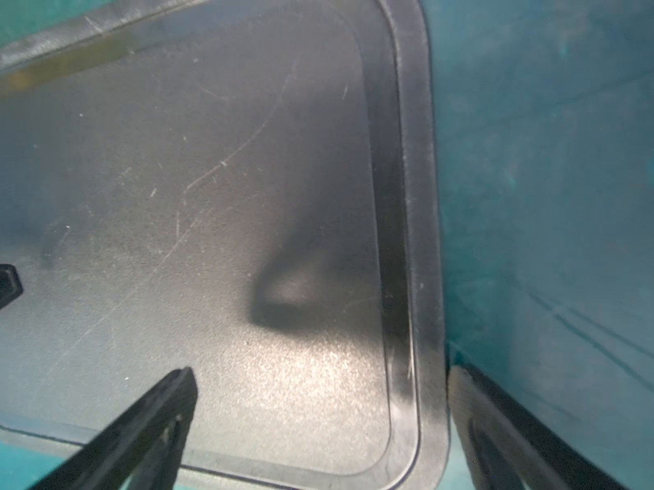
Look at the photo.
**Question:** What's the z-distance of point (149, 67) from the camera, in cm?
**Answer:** 10.5 cm

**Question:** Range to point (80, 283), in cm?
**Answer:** 13.1 cm

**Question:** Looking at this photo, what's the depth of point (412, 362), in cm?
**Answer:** 10.0 cm

